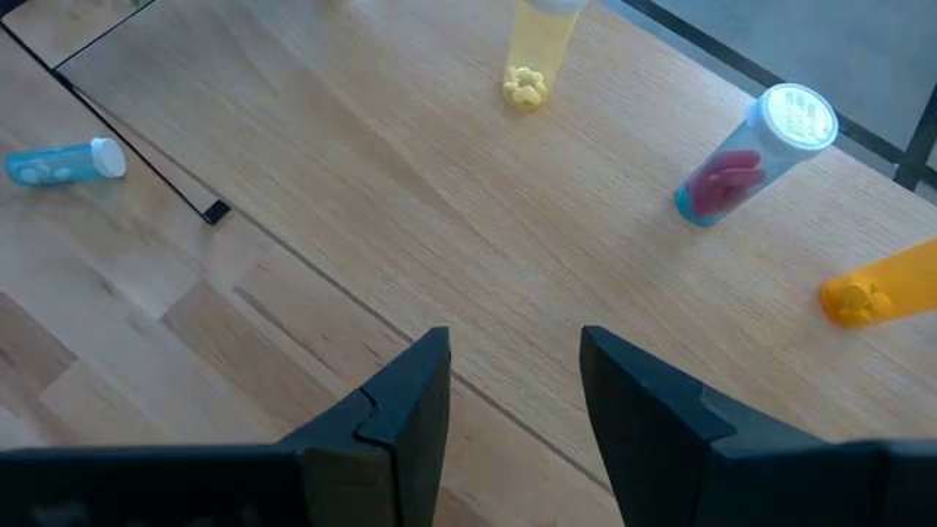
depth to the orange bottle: 17.4 centimeters.
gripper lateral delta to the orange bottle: Right: 14.1 centimeters.
